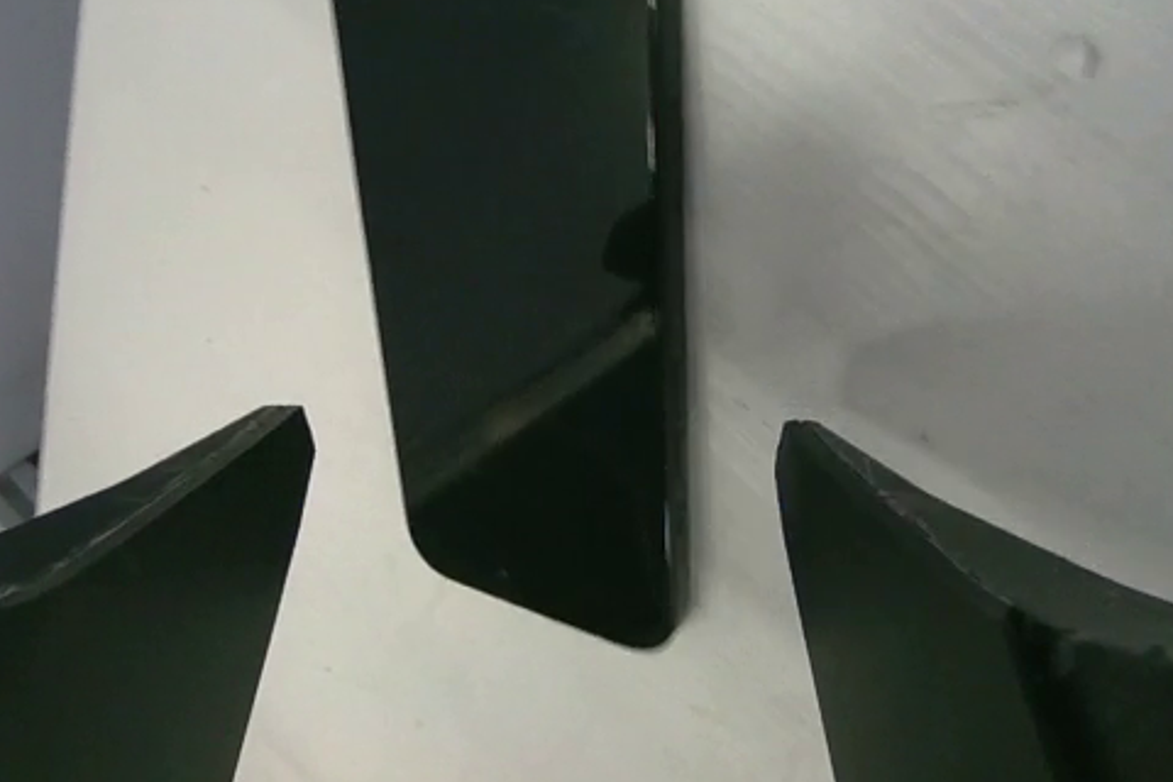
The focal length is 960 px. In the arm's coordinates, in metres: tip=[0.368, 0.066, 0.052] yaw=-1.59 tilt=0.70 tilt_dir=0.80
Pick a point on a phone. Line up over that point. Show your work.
Phone: at (509, 8)
Going straight down, the gripper lands at: (642, 354)
Gap right in the image ≈ -0.027 m
Gap up in the image ≈ 0.058 m
Image right, in the arm's axes = (cos(yaw), sin(yaw)) = (cos(-1.59), sin(-1.59)) = (-0.019, -1.000)
Image up, in the arm's axes = (-sin(yaw), cos(yaw)) = (1.000, -0.019)
Move = gap right · image right + gap up · image up = -0.027 · (-0.019, -1.000) + 0.058 · (1.000, -0.019) = (0.059, 0.026) m
Target = tip + move = (0.368, 0.066) + (0.059, 0.026) = (0.427, 0.092) m
Length of the move = √(0.059² + 0.026²) = 0.064 m
Lined up already (within 0.02 m)? 0.064 ≥ 0.02, so no
